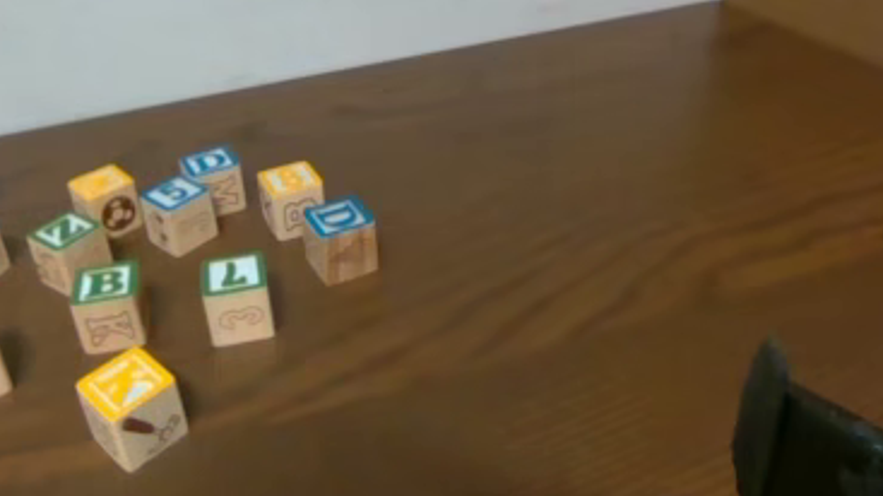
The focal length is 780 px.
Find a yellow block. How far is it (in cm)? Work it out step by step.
Location: (133, 376)
Opposite edges: (92, 404), (157, 363)
Span in pixels = sqrt((157 - 92)**2 + (404 - 363)**2) = 77 px
Physical span ~ 2.9 cm
Depth = focal length * physical span / span in pixels = 780 * 2.9 / 77 = 29.4 cm
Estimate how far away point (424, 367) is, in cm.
34.5
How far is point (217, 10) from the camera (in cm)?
59.9
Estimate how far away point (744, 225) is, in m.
0.417
